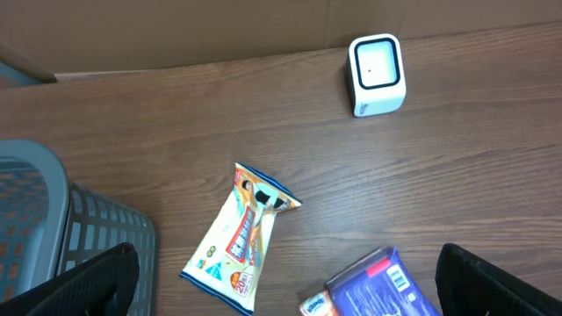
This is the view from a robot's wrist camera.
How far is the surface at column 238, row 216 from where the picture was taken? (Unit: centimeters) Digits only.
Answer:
49.5
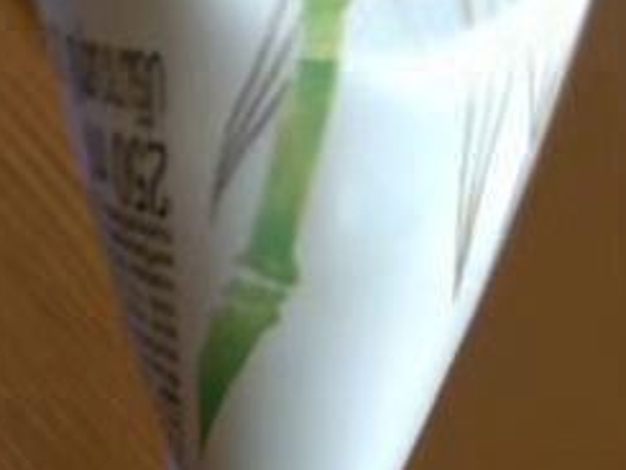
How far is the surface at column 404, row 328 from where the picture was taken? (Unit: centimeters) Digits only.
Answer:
6.6
